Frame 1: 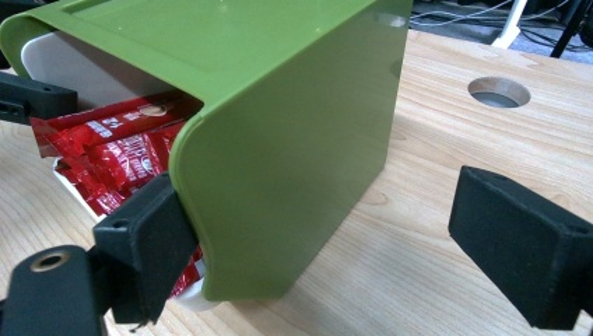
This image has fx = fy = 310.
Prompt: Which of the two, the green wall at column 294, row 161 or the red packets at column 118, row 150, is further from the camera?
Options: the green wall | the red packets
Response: the red packets

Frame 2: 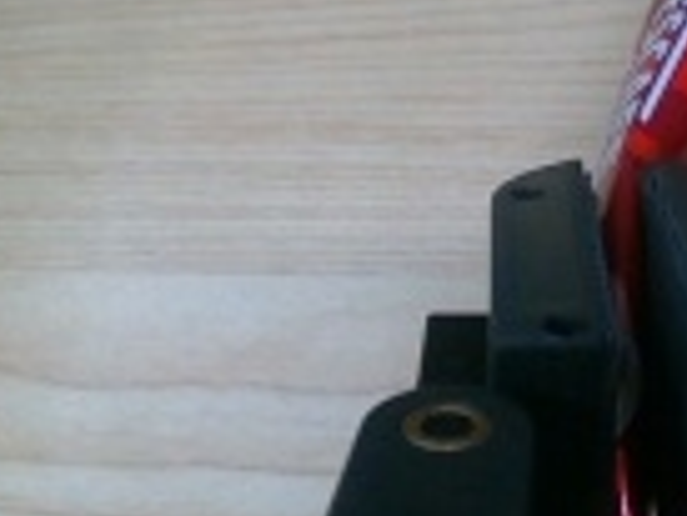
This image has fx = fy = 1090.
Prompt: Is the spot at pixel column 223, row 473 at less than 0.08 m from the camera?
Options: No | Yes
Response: No

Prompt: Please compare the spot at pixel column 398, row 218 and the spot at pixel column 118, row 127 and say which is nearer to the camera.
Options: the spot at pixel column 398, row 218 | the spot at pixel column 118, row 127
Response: the spot at pixel column 398, row 218

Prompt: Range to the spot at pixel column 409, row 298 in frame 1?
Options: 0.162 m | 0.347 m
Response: 0.162 m

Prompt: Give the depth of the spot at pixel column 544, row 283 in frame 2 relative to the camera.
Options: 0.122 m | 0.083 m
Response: 0.083 m

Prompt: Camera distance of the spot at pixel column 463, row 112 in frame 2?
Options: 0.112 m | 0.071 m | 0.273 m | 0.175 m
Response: 0.175 m

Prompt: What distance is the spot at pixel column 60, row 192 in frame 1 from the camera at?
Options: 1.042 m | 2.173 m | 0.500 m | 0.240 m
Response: 0.240 m

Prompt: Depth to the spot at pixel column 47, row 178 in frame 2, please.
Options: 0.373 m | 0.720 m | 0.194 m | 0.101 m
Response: 0.194 m

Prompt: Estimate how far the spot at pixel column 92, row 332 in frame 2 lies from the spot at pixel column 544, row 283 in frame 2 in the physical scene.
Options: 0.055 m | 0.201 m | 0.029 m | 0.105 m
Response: 0.105 m

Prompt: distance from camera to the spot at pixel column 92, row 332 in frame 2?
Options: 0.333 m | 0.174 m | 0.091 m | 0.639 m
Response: 0.174 m

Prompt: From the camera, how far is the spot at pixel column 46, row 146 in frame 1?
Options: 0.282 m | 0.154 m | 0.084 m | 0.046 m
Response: 0.154 m

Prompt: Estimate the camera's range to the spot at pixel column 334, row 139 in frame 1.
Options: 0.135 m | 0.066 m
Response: 0.135 m

